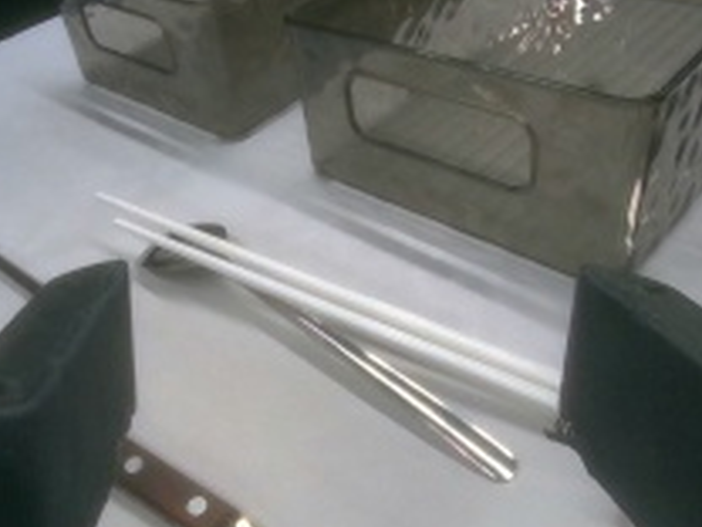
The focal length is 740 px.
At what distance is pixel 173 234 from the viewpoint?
0.320 meters

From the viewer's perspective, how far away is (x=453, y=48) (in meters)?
0.403

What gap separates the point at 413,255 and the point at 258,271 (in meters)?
0.063

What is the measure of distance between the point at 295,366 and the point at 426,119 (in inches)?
4.49

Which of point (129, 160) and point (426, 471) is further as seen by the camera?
point (129, 160)

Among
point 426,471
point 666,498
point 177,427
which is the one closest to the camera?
point 666,498

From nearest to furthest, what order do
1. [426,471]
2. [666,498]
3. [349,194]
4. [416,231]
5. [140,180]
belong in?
[666,498] → [426,471] → [416,231] → [349,194] → [140,180]

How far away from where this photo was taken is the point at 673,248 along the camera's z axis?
0.284 meters

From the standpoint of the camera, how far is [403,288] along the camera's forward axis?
0.283 metres

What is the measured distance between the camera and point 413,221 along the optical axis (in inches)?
12.32

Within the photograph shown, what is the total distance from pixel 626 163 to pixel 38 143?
0.313 meters

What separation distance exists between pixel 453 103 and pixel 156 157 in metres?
0.177

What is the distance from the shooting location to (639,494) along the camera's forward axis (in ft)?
0.288

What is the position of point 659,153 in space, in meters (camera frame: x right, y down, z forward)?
(0.097, -0.035, 0.242)

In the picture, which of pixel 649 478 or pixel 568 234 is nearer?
pixel 649 478

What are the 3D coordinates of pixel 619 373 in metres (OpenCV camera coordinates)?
(0.032, 0.013, 0.091)

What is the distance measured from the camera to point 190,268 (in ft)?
0.997

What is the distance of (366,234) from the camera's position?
1.018ft

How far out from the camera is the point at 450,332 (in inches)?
10.33

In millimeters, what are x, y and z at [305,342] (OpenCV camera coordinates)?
(-17, 29, 266)

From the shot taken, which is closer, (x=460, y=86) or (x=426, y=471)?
(x=426, y=471)

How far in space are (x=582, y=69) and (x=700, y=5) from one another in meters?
0.101

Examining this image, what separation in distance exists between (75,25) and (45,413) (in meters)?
0.409
